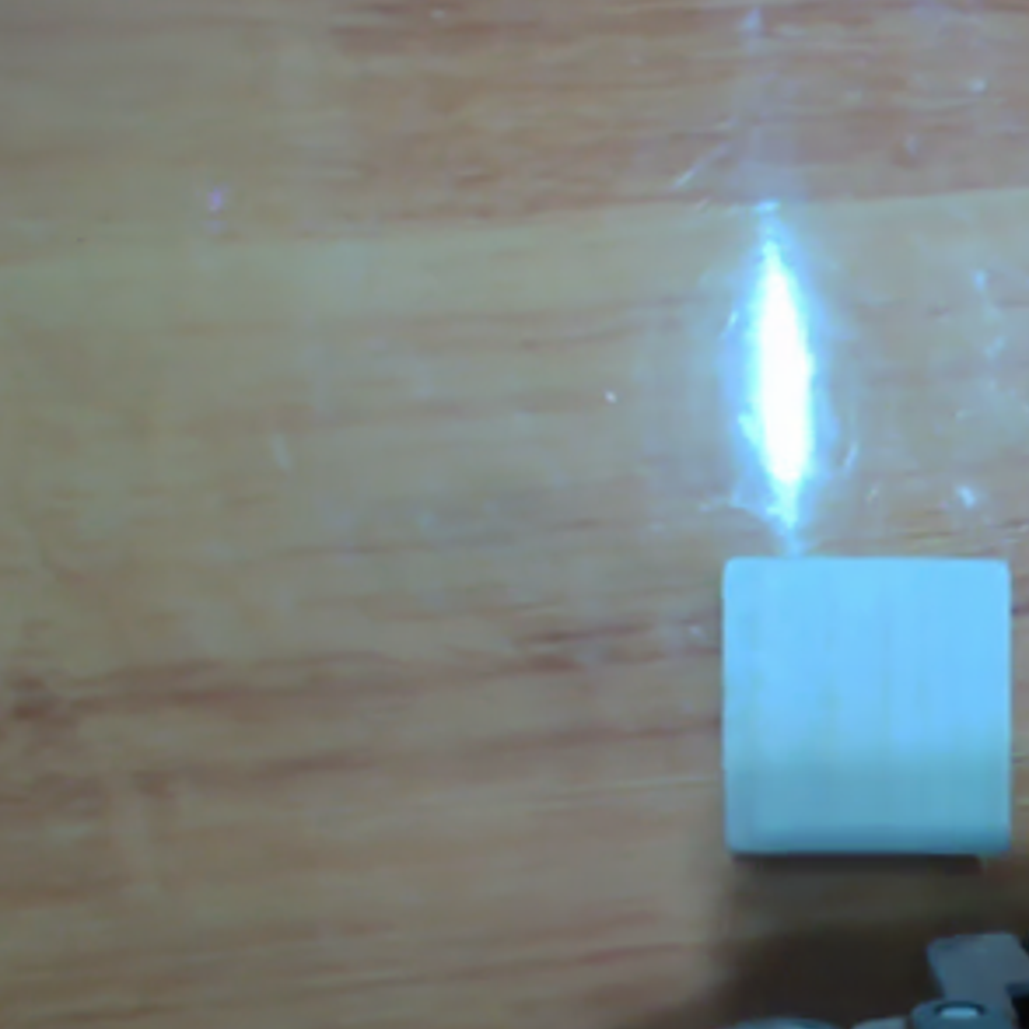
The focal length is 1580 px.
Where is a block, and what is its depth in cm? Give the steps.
Position in the image: (866, 642)
Edge pixels: (866, 561), (866, 852)
Size in the image = 852 - 561 = 291 px
True size ≈ 4.9 cm
Distance from the camera = focal length · true size / size in the image = 1580 · 4.9 / 291 = 26.6 cm
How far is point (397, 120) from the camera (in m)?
0.315
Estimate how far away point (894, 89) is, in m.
0.312
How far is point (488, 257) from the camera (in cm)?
31.4
